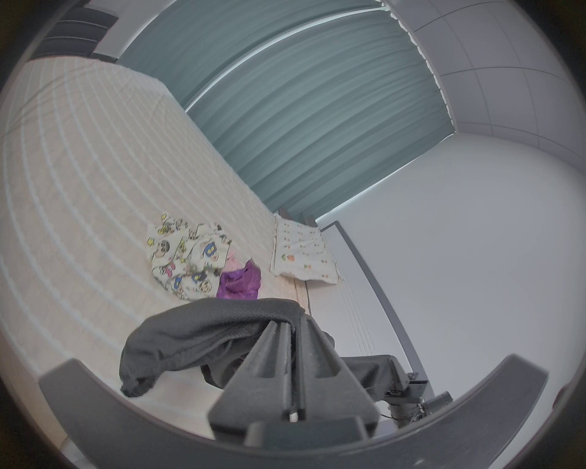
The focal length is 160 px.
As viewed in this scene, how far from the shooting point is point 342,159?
4.902ft

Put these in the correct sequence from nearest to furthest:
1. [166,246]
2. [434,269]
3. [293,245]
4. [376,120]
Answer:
1. [166,246]
2. [434,269]
3. [293,245]
4. [376,120]

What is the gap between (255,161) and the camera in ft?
4.815

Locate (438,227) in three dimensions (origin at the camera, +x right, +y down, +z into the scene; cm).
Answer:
(89.6, -4.5, 76.1)

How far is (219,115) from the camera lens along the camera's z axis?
3.968ft

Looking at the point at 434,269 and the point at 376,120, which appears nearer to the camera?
the point at 434,269

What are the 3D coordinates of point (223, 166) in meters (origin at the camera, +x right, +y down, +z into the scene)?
(-0.500, -0.493, 1.047)

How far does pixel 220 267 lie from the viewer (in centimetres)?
40.9

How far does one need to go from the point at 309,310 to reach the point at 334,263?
348 millimetres

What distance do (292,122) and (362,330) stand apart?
65.64 inches

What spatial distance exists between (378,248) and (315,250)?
16.95 inches

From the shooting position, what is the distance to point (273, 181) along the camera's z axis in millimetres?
1589

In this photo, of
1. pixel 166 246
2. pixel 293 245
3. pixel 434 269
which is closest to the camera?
pixel 166 246

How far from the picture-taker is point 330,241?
1289 mm

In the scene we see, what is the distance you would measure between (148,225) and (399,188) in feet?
5.685

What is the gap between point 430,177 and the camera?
3.578ft

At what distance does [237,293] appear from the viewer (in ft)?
1.509

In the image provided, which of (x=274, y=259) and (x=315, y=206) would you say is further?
(x=315, y=206)

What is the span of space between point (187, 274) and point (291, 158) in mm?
1429

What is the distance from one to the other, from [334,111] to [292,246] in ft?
4.346

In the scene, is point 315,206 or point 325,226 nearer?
point 325,226

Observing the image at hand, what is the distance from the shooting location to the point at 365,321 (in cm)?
66.8

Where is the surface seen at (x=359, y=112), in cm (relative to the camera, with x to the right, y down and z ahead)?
(65.2, -119.1, 124.3)
